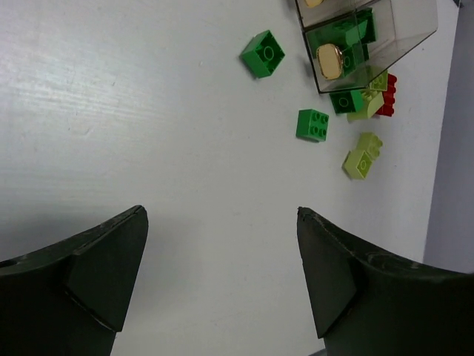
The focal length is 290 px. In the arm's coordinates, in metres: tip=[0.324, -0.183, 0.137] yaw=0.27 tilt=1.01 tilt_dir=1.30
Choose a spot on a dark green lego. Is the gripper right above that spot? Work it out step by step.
Dark green lego: at (346, 101)
Going straight down, the gripper lands at: (133, 191)
Gap right in the picture: about 0.272 m
Gap up in the picture: about 0.103 m
Picture right, in the arm's axes = (cos(yaw), sin(yaw)) = (cos(0.27), sin(0.27)) = (0.964, 0.267)
Picture up, in the arm's axes = (-sin(yaw), cos(yaw)) = (-0.267, 0.964)
Move = gap right * picture right + gap up * picture up = 0.272 * (0.964, 0.267) + 0.103 * (-0.267, 0.964) = (0.235, 0.172) m
New position = tip + move = (0.324, -0.183) + (0.235, 0.172) = (0.559, -0.011) m
Length of the move = sqrt(0.235^2 + 0.172^2) = 0.291 m
Lined up (within 0.02 m)? 0.291 >= 0.02, so no
